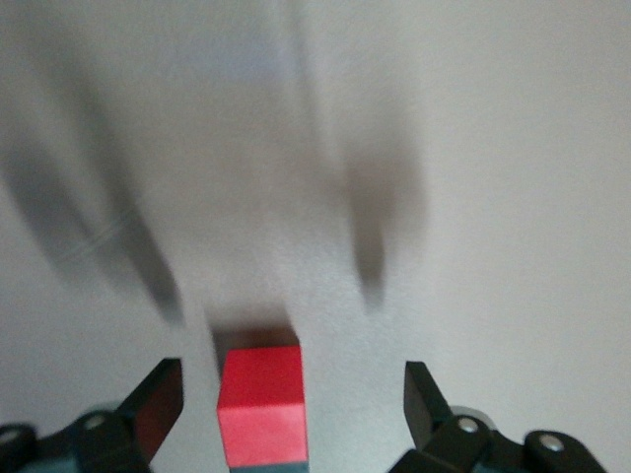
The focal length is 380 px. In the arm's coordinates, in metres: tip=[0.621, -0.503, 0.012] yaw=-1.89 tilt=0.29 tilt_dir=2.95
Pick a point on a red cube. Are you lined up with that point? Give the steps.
Red cube: pixel (261, 416)
Where the gripper would land: (294, 385)
Gap right in the picture ≈ -0.011 m
Gap up in the picture ≈ 0.005 m (as if seen from straight overhead; perspective puts the point's pixel below the landing spot)
Picture right, in the arm's axes = (cos(yaw), sin(yaw)) = (cos(-1.89), sin(-1.89)) = (-0.314, -0.949)
Picture up, in the arm's axes = (-sin(yaw), cos(yaw)) = (0.949, -0.314)
Move = gap right · picture right + gap up · picture up = -0.011 · (-0.314, -0.949) + 0.005 · (0.949, -0.314) = (0.008, 0.009) m
Target = tip + move = (0.621, -0.503) + (0.008, 0.009) = (0.629, -0.494) m
Length of the move = √(0.008² + 0.009²) = 0.012 m
Lined up (within 0.02 m)? 0.012 < 0.02, so yes
